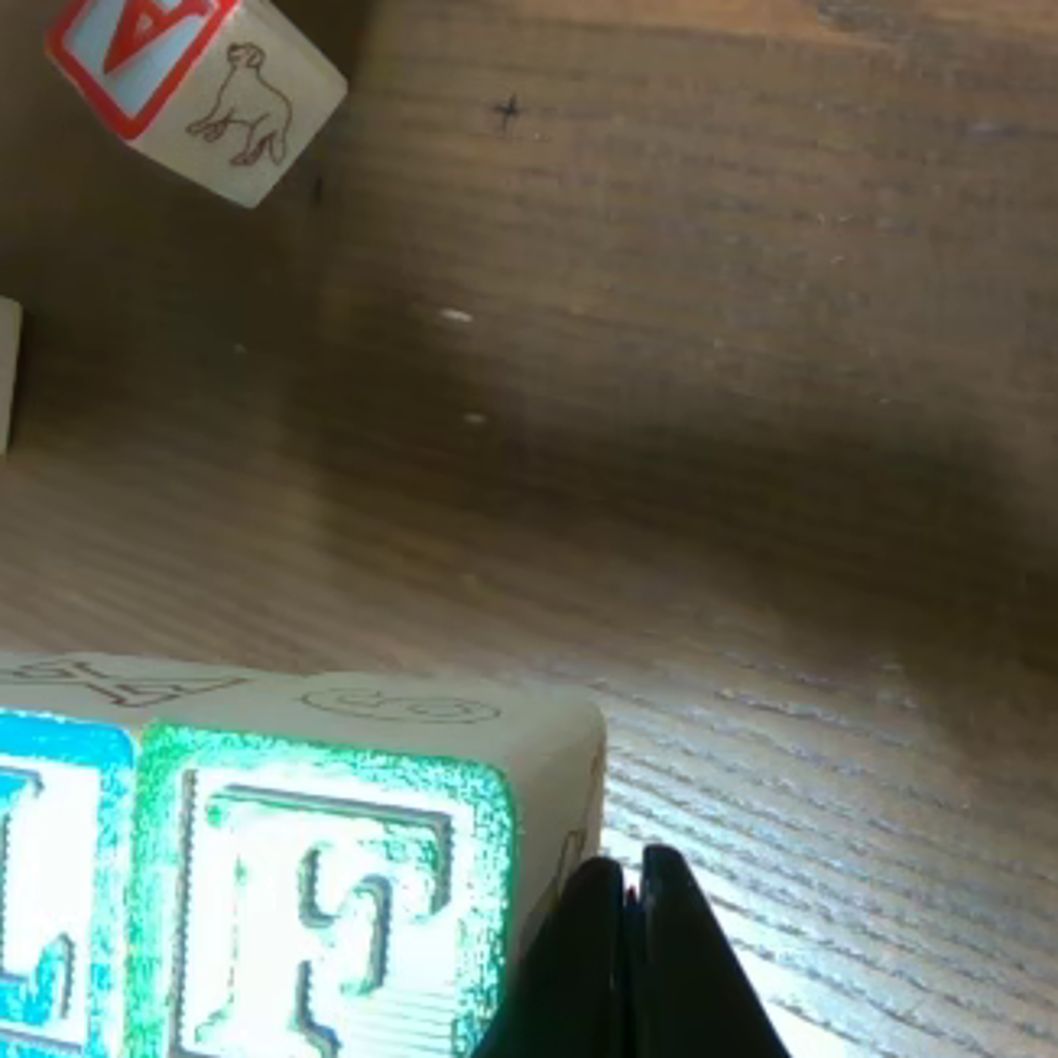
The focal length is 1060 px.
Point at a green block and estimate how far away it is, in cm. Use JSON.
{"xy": [326, 851], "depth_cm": 7.4}
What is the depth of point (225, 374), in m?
0.191
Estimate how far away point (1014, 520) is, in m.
0.145
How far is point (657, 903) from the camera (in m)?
0.080
